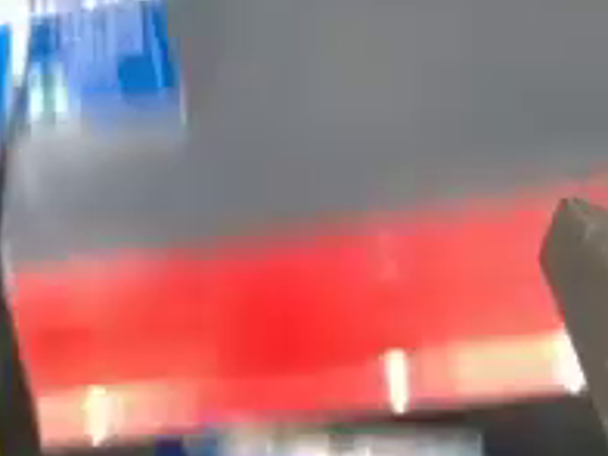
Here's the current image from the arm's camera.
**Question:** i need the depth for the spot at 414,76
A. 28 cm B. 56 cm
**Answer:** A

**Question:** What's the camera's distance to the spot at 94,330?
A. 38 cm B. 25 cm
**Answer:** B

**Question:** 20 cm: is the spot at 66,224 farther than that from the camera?
A. No B. Yes
**Answer:** B

**Question:** Camera-to-spot at 110,153 range?
A. 53 cm B. 27 cm
**Answer:** B

